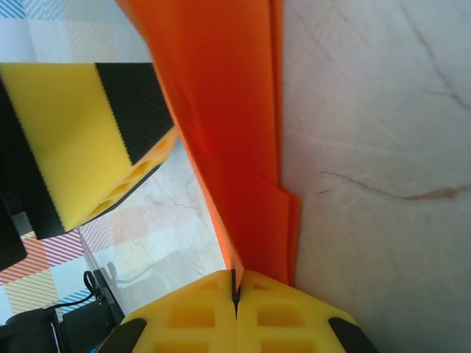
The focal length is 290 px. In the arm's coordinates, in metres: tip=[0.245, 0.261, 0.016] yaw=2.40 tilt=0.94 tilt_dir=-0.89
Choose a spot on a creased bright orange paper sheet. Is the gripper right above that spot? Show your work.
Creased bright orange paper sheet: at (216, 49)
Where the gripper would land: (255, 276)
Gap right in the picture ≈ -0.006 m
Gap up in the picture ≈ 0.070 m
Picture right, in the arm's axes = (cos(yaw), sin(yaw)) = (cos(2.40), sin(2.40)) = (-0.737, 0.675)
Picture up, in the arm's axes = (-sin(yaw), cos(yaw)) = (-0.675, -0.737)
Move = gap right × picture right + gap up × picture up = -0.006 × (-0.737, 0.675) + 0.070 × (-0.675, -0.737) = (-0.043, -0.056) m
Goal = tip + move = (0.245, 0.261) + (-0.043, -0.056) = (0.202, 0.205) m
Length of the move = √((-0.043)² + (-0.056)²) = 0.071 m
Lined up (within 0.02 m)? 0.071 ≥ 0.02, so no
